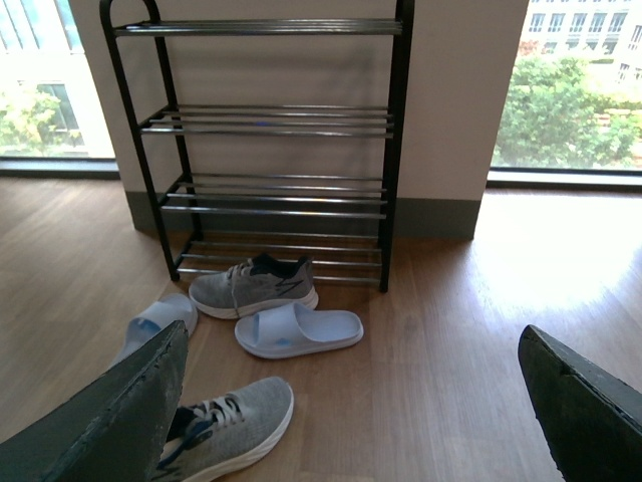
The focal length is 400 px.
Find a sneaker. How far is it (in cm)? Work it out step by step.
Location: (264, 283)
Edges: (189, 293), (312, 278)
Span in the image = sqrt((312 - 189)^2 + (293 - 278)^2) = 124 px
Physical span ≈ 25.5 cm
Distance from the camera = focal length * physical span / span in the image = 400 * 25.5 / 124 = 82.3 cm
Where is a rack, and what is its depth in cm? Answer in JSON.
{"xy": [335, 245], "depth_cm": 106.3}
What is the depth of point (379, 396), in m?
0.677
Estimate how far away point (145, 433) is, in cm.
8.0
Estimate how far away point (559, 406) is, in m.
0.083
